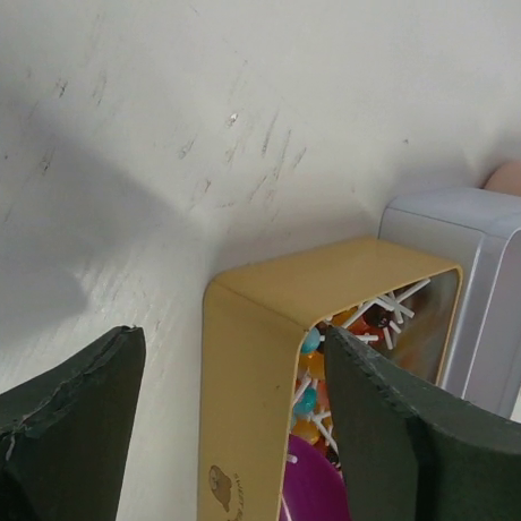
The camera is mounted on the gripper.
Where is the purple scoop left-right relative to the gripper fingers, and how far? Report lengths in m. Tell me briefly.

Should be 0.037 m right.

